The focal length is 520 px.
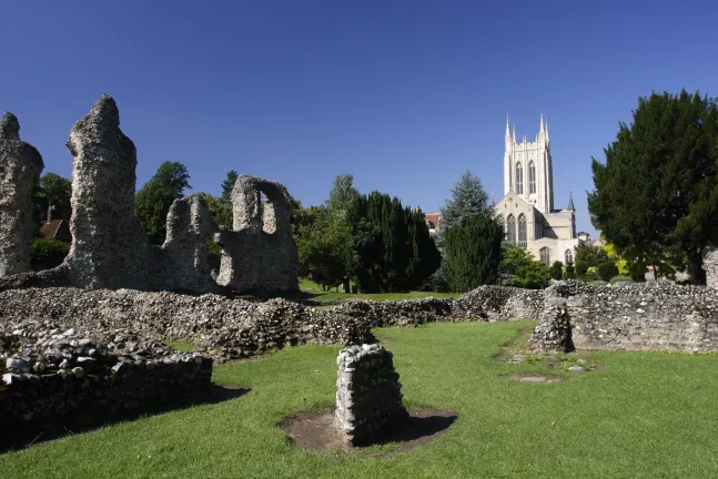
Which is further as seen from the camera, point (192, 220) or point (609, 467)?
point (192, 220)

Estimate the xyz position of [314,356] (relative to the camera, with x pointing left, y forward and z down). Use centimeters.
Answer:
(102, 1196, 269)

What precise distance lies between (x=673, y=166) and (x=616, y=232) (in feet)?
14.9

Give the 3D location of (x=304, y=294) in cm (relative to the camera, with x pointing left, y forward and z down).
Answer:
(348, 3328, 351)

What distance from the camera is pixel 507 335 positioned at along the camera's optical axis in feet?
49.3

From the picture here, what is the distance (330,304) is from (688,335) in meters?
16.7

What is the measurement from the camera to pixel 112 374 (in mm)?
7176

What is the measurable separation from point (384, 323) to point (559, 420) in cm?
1179

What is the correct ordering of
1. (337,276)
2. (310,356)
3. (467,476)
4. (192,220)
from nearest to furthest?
(467,476) → (310,356) → (192,220) → (337,276)

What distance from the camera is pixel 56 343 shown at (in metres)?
7.39

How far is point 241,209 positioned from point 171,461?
2662cm

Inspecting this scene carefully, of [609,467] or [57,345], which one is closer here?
[609,467]

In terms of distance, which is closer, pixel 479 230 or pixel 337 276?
pixel 479 230

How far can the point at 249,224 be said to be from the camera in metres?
31.0

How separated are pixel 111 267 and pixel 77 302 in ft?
19.8

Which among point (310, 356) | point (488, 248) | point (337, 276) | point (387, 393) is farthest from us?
point (337, 276)

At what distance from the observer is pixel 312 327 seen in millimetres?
13984

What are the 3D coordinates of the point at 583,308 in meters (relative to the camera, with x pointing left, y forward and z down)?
(-5.40, 12.54, 1.67)

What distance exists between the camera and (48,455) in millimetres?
5660

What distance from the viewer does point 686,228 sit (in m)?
26.5

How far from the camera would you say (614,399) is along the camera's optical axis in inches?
298

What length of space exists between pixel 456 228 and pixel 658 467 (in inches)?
1335

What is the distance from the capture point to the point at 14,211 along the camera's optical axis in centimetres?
2461
